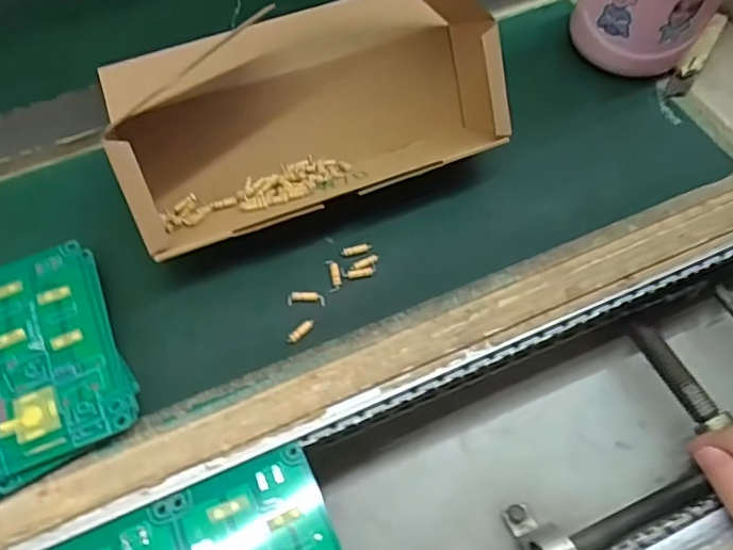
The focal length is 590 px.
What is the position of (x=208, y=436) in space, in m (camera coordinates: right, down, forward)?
(-0.097, 0.099, 0.360)

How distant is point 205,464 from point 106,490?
5.9 centimetres

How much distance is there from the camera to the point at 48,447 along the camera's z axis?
334 millimetres

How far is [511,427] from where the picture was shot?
19.28 inches

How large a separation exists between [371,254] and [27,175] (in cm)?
28.2

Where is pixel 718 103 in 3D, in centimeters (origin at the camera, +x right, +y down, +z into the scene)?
(28.5, -13.9, 50.0)

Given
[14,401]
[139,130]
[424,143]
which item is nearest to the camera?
[14,401]

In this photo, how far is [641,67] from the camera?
1.613 ft

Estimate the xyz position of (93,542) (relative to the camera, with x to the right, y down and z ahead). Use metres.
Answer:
(-0.159, 0.156, 0.338)

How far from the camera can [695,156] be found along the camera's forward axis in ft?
1.546

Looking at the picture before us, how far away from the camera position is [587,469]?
0.473m

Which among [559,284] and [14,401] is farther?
[559,284]

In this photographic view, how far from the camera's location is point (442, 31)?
1.466 feet

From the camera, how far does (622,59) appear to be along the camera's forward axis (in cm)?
48.9

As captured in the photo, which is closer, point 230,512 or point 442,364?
point 230,512

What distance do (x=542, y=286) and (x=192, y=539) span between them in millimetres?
277

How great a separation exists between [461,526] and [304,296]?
0.210 metres

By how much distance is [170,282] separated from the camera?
0.413 metres

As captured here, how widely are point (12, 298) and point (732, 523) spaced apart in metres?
0.459

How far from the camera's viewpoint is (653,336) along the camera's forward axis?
48.7 centimetres

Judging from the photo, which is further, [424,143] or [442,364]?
[424,143]

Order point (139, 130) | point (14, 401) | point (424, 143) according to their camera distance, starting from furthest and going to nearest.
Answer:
point (424, 143), point (139, 130), point (14, 401)

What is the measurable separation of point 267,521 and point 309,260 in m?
0.174
